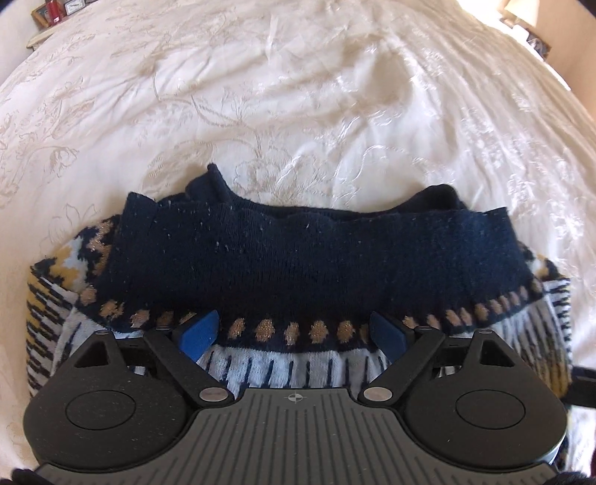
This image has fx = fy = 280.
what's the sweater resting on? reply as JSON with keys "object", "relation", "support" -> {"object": "sweater", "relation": "on", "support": "bed"}
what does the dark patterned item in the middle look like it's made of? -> It looks like knitted yarn, possibly wool or a similar knit fabric.
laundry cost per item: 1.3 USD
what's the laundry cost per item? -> The laundry cost is 1.3 USD per item.
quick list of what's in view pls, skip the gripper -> A folded patterned sweater, a bed with a pale floral cover, a lamp at the top right, and some small items on surfaces at the top corners.
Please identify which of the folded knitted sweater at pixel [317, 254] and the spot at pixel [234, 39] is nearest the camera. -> I'd say the folded knitted sweater at pixel [317, 254].
